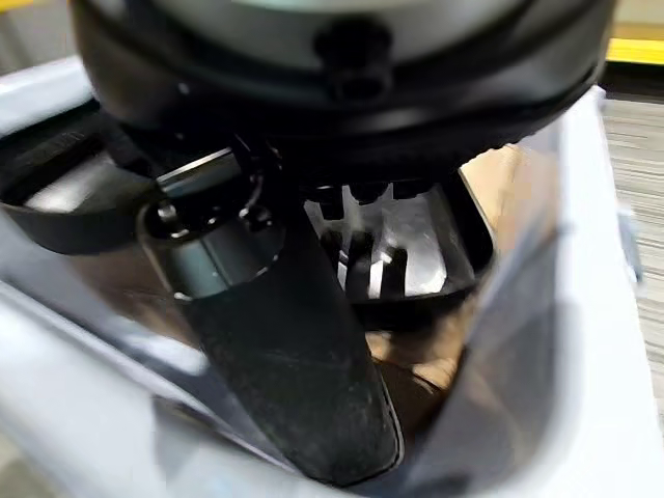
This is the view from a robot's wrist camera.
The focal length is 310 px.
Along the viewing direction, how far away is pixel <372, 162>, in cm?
I'd estimate 6.5 cm.
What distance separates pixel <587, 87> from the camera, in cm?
That's 6.1 cm.
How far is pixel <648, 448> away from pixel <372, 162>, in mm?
They're about 93 mm apart.
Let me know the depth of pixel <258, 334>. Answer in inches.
I'd estimate 2.4 in.
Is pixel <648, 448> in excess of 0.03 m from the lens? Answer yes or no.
Yes
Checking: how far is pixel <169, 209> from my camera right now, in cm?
The camera is 5.8 cm from pixel <169, 209>.
